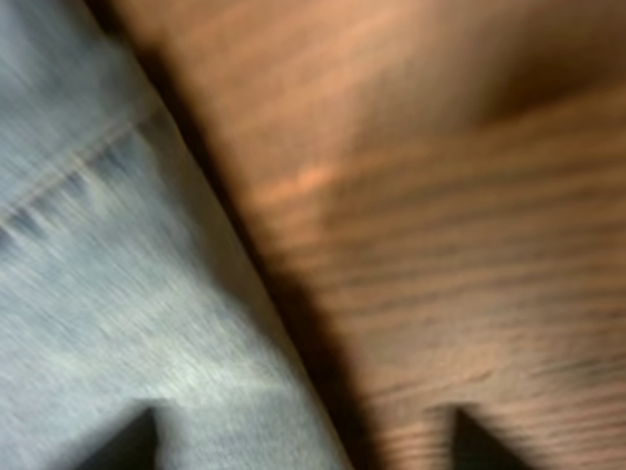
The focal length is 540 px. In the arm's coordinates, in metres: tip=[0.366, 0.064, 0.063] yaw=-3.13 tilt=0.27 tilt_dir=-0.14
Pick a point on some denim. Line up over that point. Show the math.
Denim: pixel (20, 298)
Going straight down, the gripper lands at: (367, 263)
Error right in the picture ≈ -0.105 m
Error up in the picture ≈ -0.016 m
Picture right, in the arm's axes = (cos(yaw), sin(yaw)) = (cos(-3.13), sin(-3.13)) = (-1.000, -0.012)
Picture up, in the arm's axes = (-sin(yaw), cos(yaw)) = (0.012, -1.000)
Move = error right × picture right + error up × picture up = -0.105 × (-1.000, -0.012) + (-0.016) × (0.012, -1.000) = (0.105, 0.017) m
Goal = tip + move = (0.366, 0.064) + (0.105, 0.017) = (0.471, 0.081) m
Length of the move = √(0.105² + 0.017²) = 0.106 m
Lined up before moving (within 0.02 m)? 0.106 ≥ 0.02, so no
